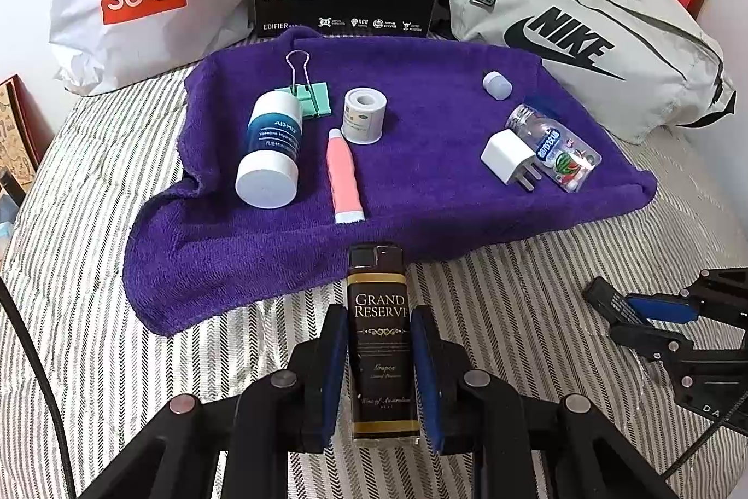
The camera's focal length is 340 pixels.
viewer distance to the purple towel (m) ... 0.135
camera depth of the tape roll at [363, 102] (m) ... 0.226
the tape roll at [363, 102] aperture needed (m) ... 0.027
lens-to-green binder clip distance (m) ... 0.237
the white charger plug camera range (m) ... 0.216
